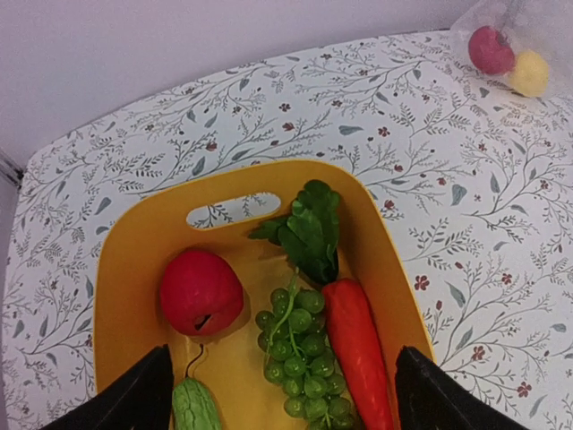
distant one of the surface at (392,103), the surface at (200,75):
The surface at (200,75).
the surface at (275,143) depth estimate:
386mm.
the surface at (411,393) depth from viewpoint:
74mm.
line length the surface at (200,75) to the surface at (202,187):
354mm.
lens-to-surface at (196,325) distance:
232mm.
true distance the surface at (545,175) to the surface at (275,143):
385mm.
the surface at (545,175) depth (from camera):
317mm.
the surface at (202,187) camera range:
228mm.
